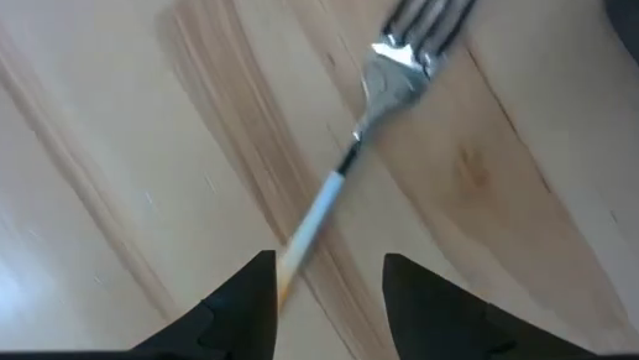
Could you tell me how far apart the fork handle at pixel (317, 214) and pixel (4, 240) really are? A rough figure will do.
Around 12 cm
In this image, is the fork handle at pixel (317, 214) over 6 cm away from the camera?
Yes
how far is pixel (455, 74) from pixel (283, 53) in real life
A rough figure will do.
Around 5 cm
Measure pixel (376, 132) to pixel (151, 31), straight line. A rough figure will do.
Around 8 cm
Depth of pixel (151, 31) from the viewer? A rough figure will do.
Around 13 cm
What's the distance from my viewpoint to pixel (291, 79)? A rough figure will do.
Around 13 cm
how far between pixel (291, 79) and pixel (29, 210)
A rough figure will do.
Around 11 cm
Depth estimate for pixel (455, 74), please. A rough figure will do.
Around 13 cm
